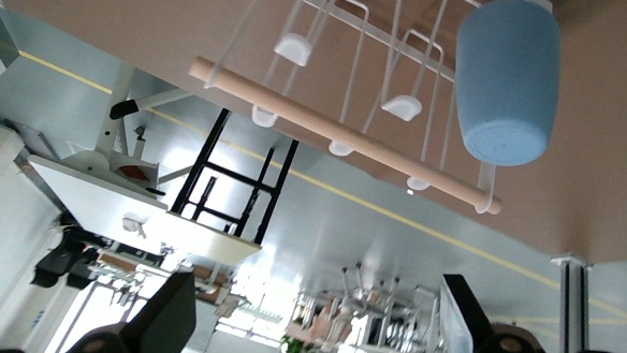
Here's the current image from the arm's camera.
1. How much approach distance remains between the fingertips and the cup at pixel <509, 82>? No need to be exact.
Close to 11 centimeters.
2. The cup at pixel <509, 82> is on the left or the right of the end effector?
Right for the cup at pixel <509, 82>.
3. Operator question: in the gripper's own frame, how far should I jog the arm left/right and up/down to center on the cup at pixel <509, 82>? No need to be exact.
Shift 11 centimeters to the right and 8 centimeters up.
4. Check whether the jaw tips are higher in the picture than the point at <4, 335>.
Yes.
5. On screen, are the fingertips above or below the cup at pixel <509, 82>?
In the photo, the fingertips are below the cup at pixel <509, 82>.
